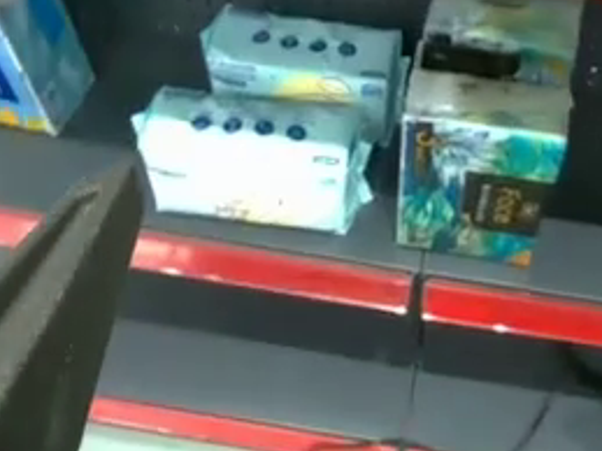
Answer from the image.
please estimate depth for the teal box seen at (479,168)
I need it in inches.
24.2 in
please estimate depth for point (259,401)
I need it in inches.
40.6 in
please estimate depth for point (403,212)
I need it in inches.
27.1 in
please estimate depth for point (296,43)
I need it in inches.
30.4 in
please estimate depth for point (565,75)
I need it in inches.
23.8 in
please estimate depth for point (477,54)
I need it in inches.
24.6 in
